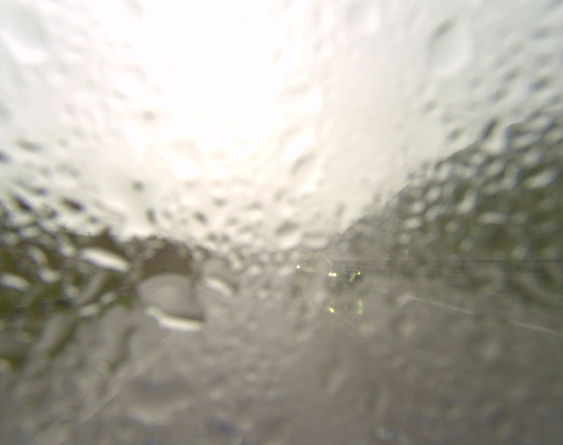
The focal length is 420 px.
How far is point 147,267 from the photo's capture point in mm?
36784

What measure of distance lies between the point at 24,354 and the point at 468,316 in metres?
10.7

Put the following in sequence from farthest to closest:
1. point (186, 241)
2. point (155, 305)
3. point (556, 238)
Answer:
point (186, 241)
point (556, 238)
point (155, 305)

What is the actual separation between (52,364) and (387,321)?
7.88 m

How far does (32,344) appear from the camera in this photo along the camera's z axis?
9.02 metres

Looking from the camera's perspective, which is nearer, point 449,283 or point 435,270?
point 449,283

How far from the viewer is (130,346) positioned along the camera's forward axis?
27.3 feet

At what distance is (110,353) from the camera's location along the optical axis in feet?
24.9

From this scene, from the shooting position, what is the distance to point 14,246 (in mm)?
20986

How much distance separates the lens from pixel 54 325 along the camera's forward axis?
1167 centimetres

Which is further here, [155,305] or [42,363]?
[155,305]

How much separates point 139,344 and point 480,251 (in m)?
70.8

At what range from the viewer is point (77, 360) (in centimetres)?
702

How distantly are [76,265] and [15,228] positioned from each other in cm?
381

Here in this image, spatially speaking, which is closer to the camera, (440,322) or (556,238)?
(440,322)

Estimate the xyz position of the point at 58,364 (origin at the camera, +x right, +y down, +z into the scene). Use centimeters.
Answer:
(-390, 247, 681)

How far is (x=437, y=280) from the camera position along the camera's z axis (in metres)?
26.1

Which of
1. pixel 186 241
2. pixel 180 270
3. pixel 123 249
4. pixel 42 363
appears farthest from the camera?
pixel 186 241

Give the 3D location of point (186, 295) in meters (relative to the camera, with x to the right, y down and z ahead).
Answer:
(-5.07, 3.88, 21.23)

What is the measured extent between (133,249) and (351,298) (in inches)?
1196

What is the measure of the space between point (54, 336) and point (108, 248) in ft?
88.9

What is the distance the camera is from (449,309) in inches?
521

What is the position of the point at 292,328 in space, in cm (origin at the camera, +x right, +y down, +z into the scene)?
(21, 258, 992)
